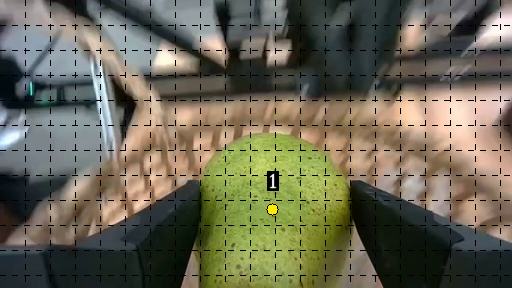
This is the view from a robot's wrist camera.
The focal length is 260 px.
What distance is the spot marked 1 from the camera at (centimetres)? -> 8.5
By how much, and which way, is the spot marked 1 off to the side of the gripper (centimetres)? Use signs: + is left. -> 0.5
